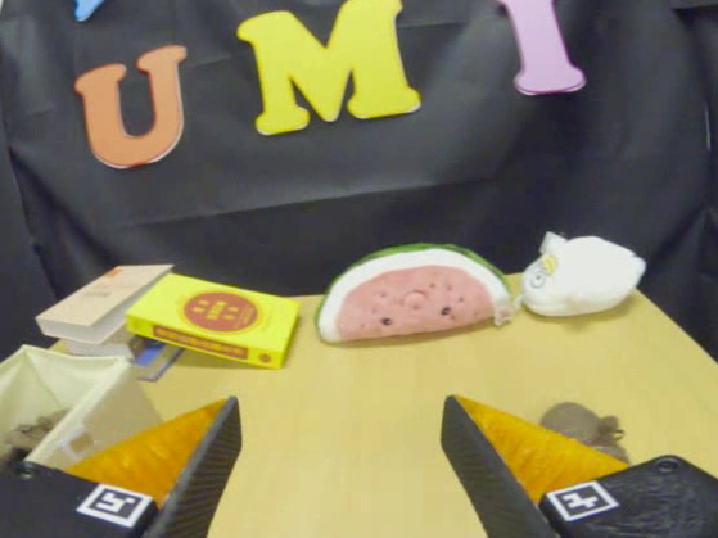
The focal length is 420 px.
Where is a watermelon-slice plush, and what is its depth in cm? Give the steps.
Location: (423, 286)
Endpoints: (324, 298), (505, 279)
Span in pixels = sqrt((505 - 324)^2 + (298 - 279)^2) = 182 px
Real span ≈ 28.7 cm
Depth = focal length * real span / span in pixels = 420 * 28.7 / 182 = 66.2 cm
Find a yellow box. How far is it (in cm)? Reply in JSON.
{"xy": [229, 321], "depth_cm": 62.7}
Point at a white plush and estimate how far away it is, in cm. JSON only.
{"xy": [582, 276], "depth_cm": 55.9}
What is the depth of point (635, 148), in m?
0.795
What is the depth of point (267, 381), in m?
0.565
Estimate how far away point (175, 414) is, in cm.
48.3
